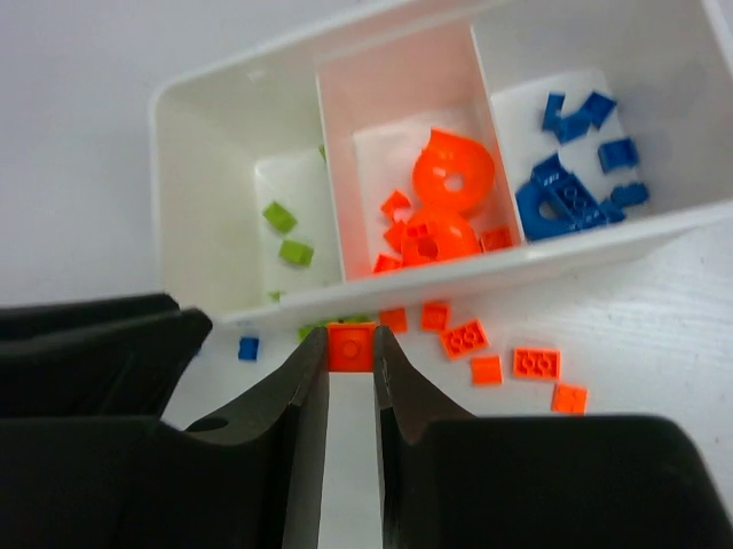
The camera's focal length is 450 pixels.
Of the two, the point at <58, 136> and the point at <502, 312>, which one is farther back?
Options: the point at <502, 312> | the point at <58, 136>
the point at <58, 136>
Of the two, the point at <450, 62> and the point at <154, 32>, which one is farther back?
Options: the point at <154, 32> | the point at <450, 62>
the point at <154, 32>
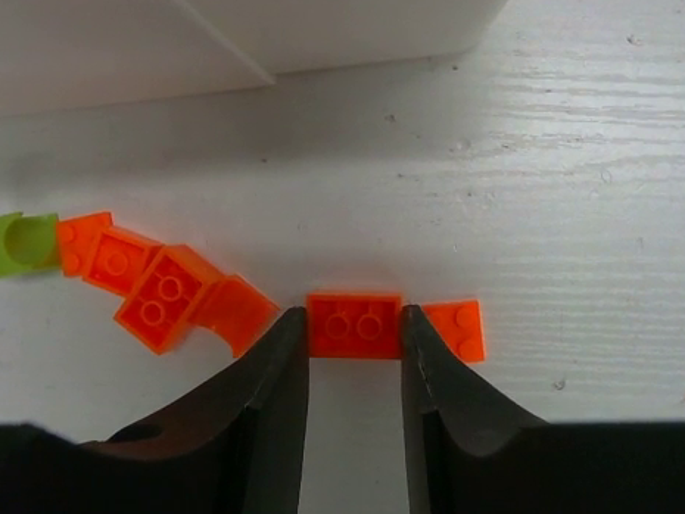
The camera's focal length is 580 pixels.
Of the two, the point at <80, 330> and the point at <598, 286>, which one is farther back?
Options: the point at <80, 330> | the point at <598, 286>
the point at <80, 330>
